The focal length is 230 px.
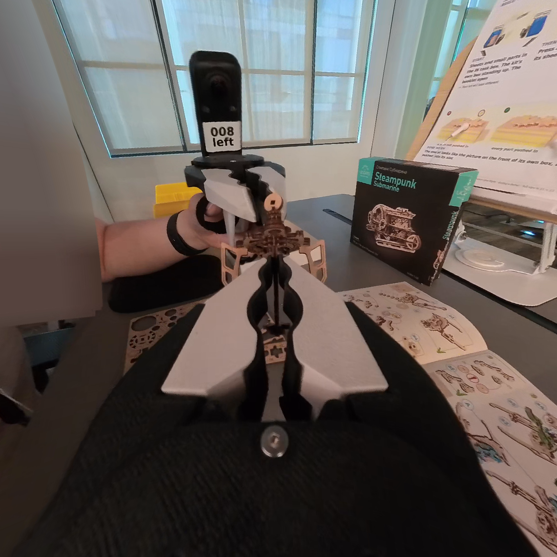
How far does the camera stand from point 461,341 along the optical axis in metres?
0.273

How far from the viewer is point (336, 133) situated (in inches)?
120.41

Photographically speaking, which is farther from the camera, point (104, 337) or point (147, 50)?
point (147, 50)

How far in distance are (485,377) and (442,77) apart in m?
4.621

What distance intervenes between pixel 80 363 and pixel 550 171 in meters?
0.607

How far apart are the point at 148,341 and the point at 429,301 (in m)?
0.383

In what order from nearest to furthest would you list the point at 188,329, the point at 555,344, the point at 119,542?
the point at 119,542 < the point at 188,329 < the point at 555,344

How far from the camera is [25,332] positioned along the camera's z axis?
1.172 meters

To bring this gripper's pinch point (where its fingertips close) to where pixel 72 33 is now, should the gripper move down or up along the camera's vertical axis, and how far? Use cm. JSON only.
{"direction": "up", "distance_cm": 197.9}

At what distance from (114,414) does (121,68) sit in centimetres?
310.8

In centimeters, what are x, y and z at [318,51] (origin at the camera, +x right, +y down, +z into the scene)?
(43.7, -248.6, 256.0)

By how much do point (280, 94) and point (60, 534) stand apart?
3.336 meters

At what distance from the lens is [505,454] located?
0.188m

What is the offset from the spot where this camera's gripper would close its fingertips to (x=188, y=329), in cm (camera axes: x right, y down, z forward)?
(-3.1, 3.2, -7.0)

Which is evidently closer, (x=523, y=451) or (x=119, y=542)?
(x=119, y=542)

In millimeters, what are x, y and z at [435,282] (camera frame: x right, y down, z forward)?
(260, 7, 387)

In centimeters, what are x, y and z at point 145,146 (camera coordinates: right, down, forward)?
(-137.1, -135.9, 241.5)

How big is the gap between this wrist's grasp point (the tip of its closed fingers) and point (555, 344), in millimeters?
364

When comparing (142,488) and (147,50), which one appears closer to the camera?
(142,488)

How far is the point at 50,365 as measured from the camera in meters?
0.412

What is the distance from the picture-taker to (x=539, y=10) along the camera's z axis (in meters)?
0.303

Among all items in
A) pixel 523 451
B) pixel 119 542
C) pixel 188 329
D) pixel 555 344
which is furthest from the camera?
pixel 555 344

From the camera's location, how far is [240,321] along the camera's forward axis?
0.284 feet

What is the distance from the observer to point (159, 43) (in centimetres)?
210.0

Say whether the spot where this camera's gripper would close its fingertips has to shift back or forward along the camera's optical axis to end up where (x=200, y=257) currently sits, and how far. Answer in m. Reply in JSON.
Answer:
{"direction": "forward", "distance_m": 0.299}

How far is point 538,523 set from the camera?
6.11 inches

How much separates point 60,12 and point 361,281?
313.8 centimetres
